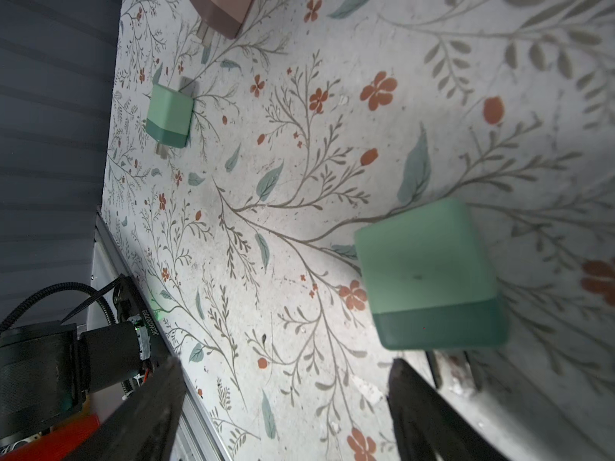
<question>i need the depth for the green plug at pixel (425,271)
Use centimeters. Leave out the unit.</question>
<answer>9.5</answer>
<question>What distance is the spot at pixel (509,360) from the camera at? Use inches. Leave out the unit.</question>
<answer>4.0</answer>
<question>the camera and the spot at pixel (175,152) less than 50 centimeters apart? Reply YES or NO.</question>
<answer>YES.</answer>
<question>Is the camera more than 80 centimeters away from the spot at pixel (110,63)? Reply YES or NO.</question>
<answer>NO.</answer>
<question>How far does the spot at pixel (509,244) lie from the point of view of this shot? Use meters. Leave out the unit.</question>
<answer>0.101</answer>
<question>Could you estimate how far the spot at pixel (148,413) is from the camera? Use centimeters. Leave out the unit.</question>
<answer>6.6</answer>
